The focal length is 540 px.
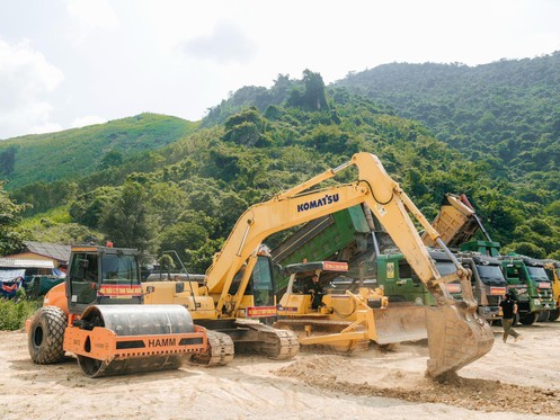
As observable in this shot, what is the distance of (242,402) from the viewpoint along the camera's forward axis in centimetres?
728

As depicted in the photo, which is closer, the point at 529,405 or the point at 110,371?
the point at 529,405

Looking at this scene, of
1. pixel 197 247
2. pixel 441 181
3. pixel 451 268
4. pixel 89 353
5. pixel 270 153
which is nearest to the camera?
pixel 89 353

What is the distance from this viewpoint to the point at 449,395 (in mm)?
7137

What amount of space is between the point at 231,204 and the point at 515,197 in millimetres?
36773

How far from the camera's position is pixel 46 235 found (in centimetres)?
4948

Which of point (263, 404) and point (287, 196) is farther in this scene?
point (287, 196)

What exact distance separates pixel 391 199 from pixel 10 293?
1014 inches

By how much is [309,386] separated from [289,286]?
575 centimetres

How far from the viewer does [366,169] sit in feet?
31.4

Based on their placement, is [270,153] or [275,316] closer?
[275,316]

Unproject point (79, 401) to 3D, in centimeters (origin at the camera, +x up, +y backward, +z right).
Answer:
(-259, -725, -271)

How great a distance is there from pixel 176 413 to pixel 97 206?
51.7 metres

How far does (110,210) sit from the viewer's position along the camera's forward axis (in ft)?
125

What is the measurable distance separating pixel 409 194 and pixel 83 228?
32.1 metres

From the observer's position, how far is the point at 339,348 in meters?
11.8

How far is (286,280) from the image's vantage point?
57.3ft

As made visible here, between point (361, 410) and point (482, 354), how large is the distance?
187 cm

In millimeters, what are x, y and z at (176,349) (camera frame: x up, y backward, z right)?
(-2362, -9060, -1752)

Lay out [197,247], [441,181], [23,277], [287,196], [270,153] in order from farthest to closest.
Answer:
1. [270,153]
2. [441,181]
3. [197,247]
4. [23,277]
5. [287,196]

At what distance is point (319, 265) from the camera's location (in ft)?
42.7

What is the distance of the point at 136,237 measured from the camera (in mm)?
38220

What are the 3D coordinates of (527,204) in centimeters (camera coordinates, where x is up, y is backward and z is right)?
(62, -5863, 2717)
